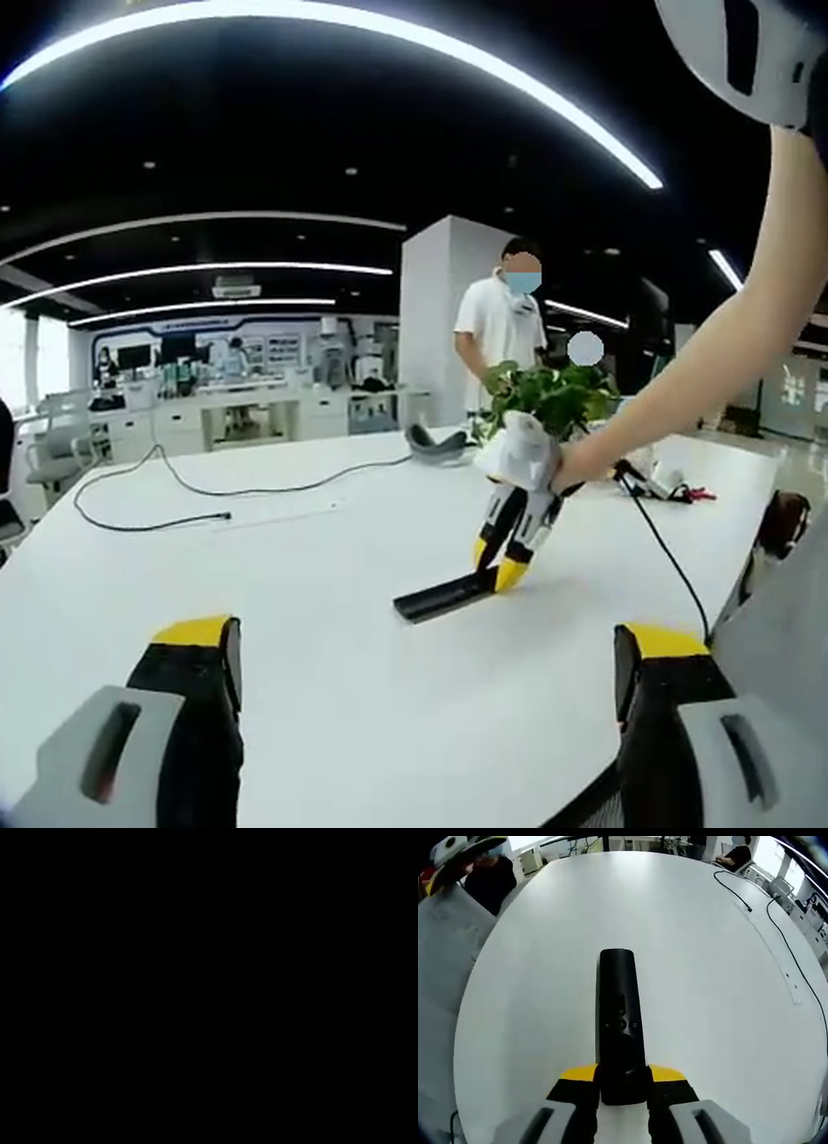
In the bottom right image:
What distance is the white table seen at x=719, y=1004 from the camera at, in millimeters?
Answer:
The camera is 152mm from the white table seen at x=719, y=1004.
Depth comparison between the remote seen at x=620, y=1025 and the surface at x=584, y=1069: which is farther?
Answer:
Looks like the remote seen at x=620, y=1025.
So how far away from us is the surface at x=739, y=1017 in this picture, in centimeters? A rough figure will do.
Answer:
The depth is 14cm.
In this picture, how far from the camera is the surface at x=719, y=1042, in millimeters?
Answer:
Roughly 132mm.
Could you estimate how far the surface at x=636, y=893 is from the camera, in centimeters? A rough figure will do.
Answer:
Depth: 26cm.
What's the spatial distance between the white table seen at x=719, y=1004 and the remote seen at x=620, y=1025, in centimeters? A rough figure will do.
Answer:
Roughly 12cm in a straight line.
